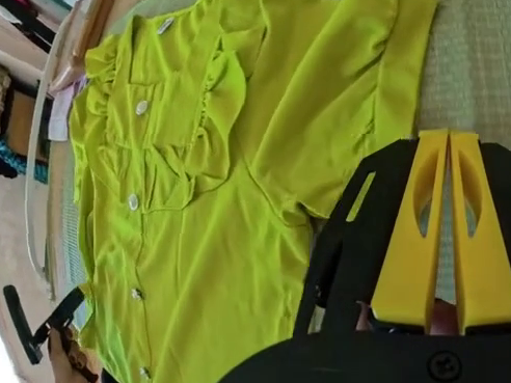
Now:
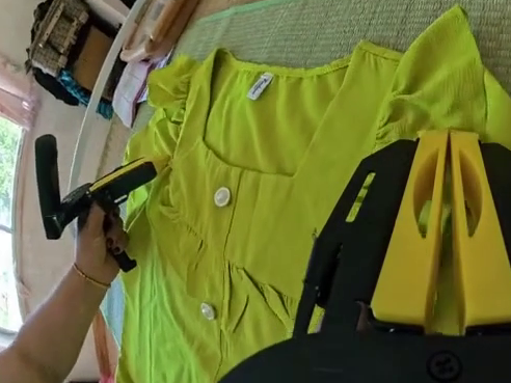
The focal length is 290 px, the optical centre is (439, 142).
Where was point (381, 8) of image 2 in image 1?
out of view
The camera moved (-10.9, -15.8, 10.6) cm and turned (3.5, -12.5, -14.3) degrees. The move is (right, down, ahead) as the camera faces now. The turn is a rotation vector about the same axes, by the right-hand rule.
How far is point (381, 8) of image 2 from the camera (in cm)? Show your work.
Match in image 1: out of view, so can't triangulate
Depth by eye: about 25.2 cm
